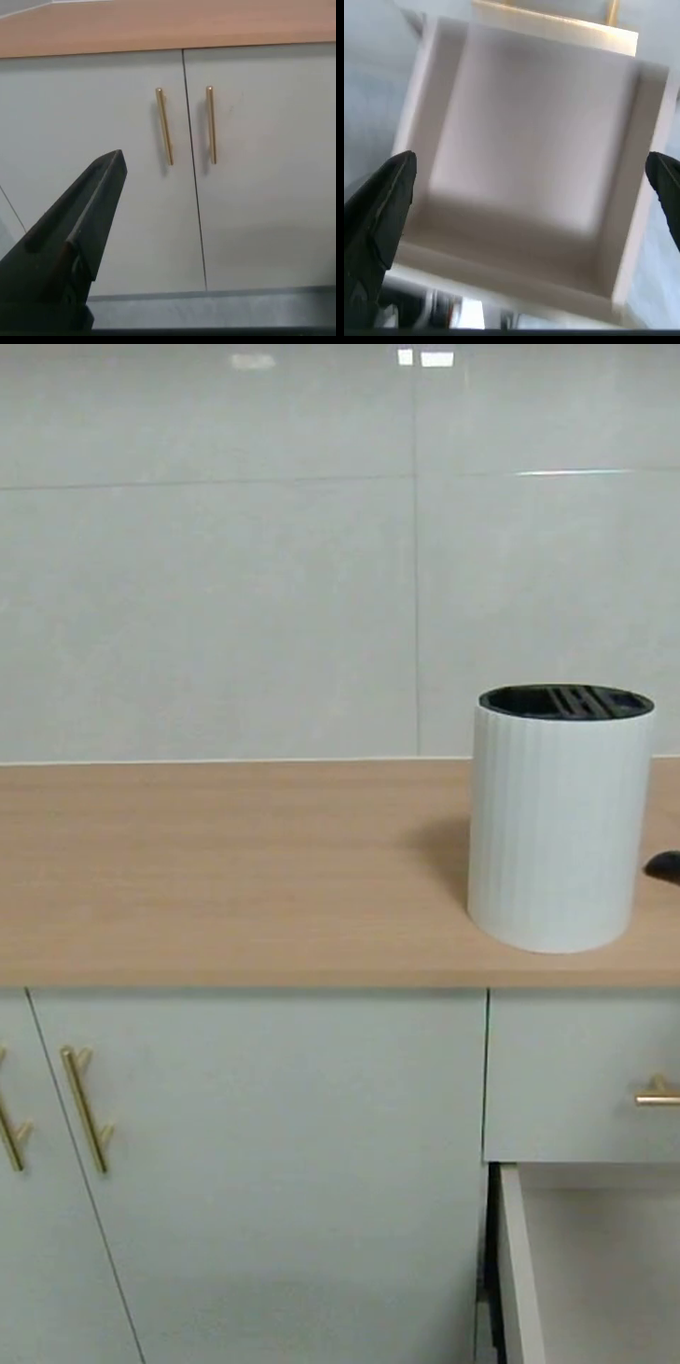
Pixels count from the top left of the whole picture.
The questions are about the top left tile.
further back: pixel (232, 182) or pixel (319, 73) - pixel (232, 182)
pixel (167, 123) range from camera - 51.7 centimeters
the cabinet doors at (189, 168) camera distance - 59.0 centimeters
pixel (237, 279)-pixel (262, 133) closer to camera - pixel (262, 133)
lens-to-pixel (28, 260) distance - 7.8 centimeters
